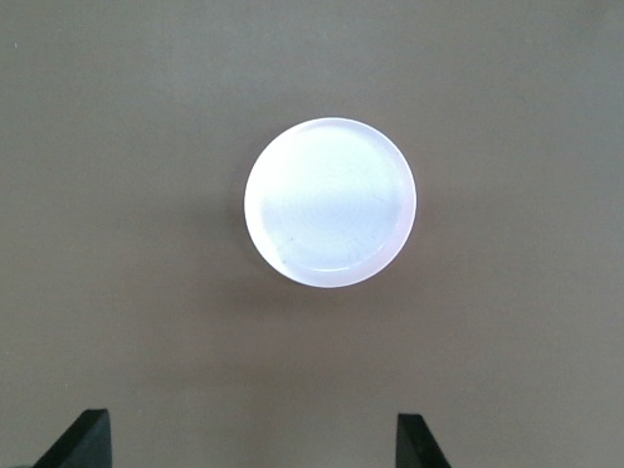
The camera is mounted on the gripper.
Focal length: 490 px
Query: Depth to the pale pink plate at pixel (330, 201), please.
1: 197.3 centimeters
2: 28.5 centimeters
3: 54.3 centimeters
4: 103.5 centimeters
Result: 3
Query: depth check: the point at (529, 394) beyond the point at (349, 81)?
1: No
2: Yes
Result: 2
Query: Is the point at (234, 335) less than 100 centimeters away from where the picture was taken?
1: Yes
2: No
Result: 1
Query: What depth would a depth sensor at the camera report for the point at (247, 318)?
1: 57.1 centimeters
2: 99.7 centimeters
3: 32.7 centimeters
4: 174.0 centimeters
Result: 1
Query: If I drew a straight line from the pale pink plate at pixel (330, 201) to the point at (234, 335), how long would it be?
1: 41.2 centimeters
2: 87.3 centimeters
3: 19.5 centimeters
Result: 3
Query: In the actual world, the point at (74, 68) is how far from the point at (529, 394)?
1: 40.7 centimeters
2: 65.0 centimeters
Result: 2
